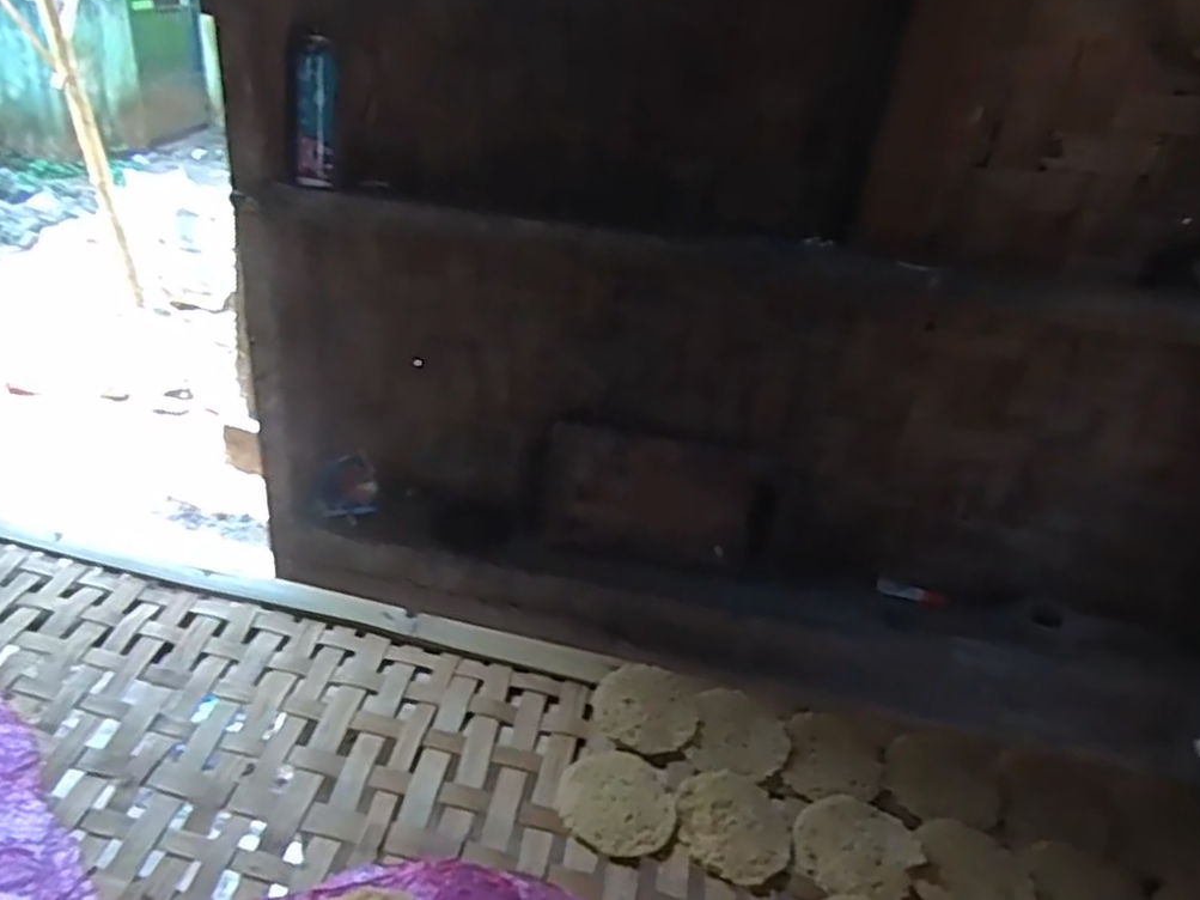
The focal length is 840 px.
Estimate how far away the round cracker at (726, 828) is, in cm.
58.6
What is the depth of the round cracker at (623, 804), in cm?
59.7
